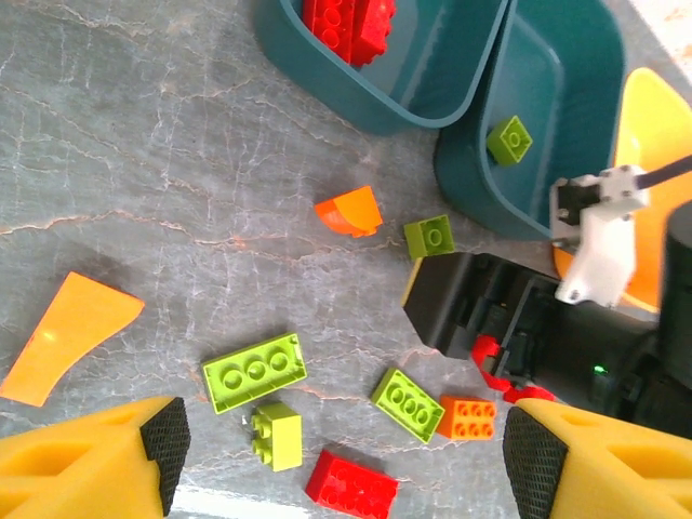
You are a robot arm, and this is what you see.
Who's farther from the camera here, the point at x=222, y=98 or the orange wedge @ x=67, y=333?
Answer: The point at x=222, y=98
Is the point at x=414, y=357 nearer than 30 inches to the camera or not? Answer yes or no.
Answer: Yes
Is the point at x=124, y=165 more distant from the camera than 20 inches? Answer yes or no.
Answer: No
